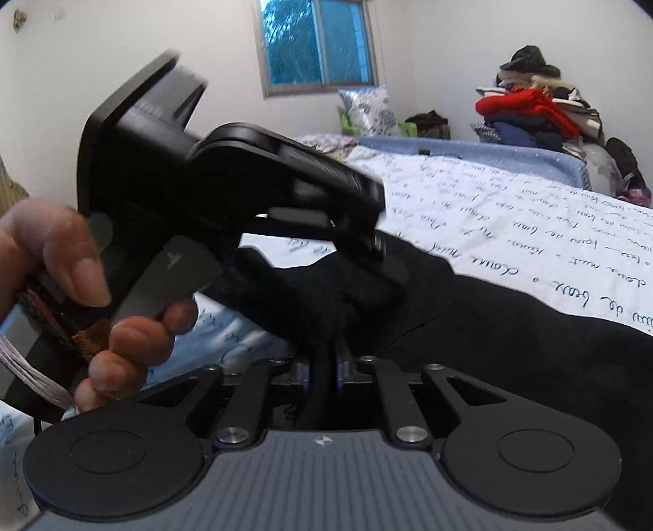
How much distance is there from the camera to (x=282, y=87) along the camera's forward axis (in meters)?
2.068

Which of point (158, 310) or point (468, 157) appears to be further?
point (468, 157)

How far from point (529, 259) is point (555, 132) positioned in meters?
1.758

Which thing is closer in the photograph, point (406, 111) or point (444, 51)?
point (444, 51)

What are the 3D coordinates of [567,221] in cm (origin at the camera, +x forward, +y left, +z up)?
(37.5, -38.4, 8.8)

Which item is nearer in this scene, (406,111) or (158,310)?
(158,310)

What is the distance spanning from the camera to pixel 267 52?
6.229 ft

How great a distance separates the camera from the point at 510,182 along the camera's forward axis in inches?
23.03

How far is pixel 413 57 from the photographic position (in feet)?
8.168

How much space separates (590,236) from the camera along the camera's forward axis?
0.319 meters

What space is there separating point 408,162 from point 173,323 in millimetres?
830

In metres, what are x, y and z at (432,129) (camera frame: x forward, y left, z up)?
(2.539, -0.988, 1.380)

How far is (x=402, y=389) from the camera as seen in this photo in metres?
0.077

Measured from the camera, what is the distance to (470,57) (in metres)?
2.020

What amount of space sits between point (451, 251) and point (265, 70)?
2.312 meters

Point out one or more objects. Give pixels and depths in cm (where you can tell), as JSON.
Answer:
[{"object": "pillow", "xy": [367, 110], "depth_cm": 216.6}, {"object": "window", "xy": [314, 41]}, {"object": "blue blanket", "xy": [469, 150], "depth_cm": 110.9}, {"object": "red garment", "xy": [526, 106], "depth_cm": 133.9}, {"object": "black pants", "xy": [509, 310]}]

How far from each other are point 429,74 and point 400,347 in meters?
3.240

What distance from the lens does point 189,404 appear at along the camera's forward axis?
0.216 feet
